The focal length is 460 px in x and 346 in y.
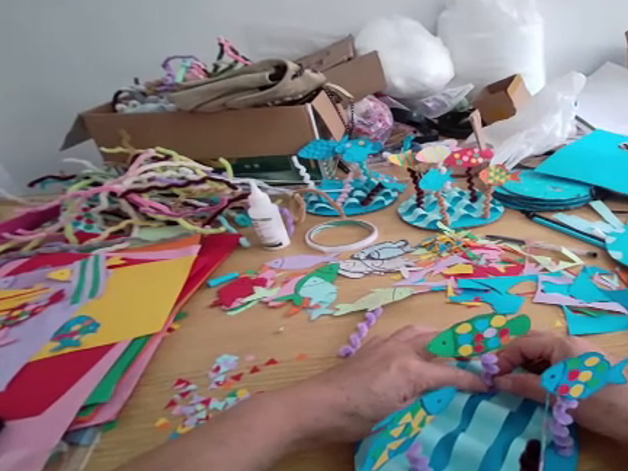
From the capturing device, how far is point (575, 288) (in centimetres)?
41.1

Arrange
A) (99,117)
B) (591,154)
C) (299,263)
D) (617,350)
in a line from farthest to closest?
(99,117)
(591,154)
(299,263)
(617,350)

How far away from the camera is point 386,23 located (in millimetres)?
998

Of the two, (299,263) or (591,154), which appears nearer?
(299,263)

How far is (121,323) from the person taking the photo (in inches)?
19.71

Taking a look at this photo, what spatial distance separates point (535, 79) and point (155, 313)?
975 millimetres

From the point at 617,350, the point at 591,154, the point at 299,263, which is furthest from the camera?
the point at 591,154

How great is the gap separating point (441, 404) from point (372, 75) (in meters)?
0.843

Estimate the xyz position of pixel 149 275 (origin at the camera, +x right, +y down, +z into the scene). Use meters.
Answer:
(-0.165, 0.053, 0.572)

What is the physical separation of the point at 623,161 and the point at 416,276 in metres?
0.450

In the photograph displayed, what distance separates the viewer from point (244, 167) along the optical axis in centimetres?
77.3

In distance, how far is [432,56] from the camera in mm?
943

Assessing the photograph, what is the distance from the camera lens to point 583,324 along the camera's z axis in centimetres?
36.6

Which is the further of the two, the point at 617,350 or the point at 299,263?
the point at 299,263

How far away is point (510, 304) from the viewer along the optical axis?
414mm

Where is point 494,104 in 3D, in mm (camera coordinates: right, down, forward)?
(360, -354, 843)

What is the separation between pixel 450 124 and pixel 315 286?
0.724 metres

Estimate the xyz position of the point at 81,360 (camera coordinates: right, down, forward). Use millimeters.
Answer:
(-181, 135, 467)

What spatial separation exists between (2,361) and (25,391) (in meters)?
0.062

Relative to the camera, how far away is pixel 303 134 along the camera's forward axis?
70.6 centimetres

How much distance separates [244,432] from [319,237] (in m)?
0.362

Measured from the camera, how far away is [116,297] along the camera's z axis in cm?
54.8
